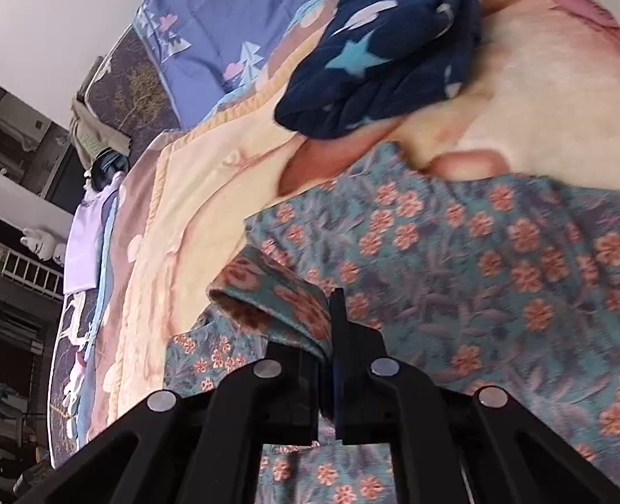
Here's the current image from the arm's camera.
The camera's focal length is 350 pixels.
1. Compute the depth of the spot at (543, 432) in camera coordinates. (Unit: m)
0.055 metres
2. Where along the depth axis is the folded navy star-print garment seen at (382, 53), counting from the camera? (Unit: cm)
24.3 centimetres
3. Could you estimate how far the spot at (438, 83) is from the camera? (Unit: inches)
10.0 inches
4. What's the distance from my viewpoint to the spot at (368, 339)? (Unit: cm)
9.8 centimetres
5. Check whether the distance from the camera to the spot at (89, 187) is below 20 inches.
No
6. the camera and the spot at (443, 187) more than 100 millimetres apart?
Yes
